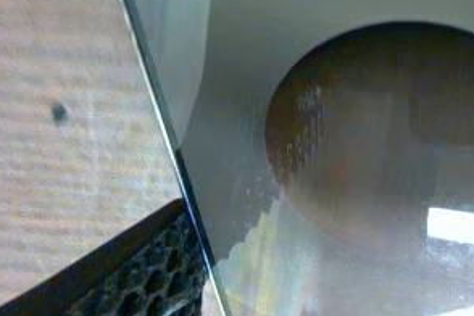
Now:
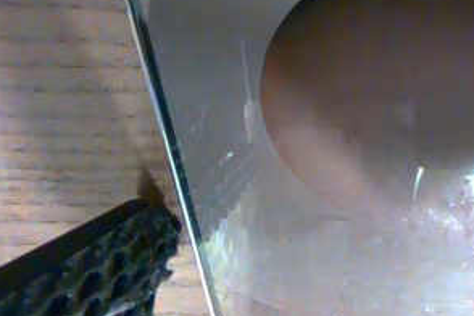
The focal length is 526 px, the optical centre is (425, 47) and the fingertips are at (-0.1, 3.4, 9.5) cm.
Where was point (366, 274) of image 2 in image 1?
[369, 300]
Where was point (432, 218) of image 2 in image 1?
[431, 255]
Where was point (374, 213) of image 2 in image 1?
[377, 248]
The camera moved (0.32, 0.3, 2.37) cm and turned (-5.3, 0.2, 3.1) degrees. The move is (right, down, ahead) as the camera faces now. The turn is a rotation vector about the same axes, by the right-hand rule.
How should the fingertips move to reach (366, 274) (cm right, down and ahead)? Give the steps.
Same point in image 1: (369, 300)
Lens distortion: small
Without the rotation = (369, 300) rotated by (5.3, -0.2, -3.1) degrees = (381, 245)
Disparity in y = 245 - 274 = -29 px
Pixels from centre = 245 - 47 = 198 px
Depth = (focal length · move down - pixels from centre · move ahead) / disparity = (526 · 0.3 - 198 · 2.37) / (-29) = (157.8 - 469.26) / (-29) = -311.46 / (-29) = 10.7 cm
Right of the camera = (x - centre x) · depth / focal length = (366 - 425) · 10.7 / 526 = -1.2 cm
Down from the camera = (y - centre y) · depth / focal length = (274 - 47) · 10.7 / 526 = 4.6 cm
From the fingertips = (right, down, depth) - fingertips = (-1.2, 4.6, 10.7) - (-0.1, 3.4, 9.5) = (-1.1, 1.2, 1.2) cm
Is that point where the fingertips would close? maybe
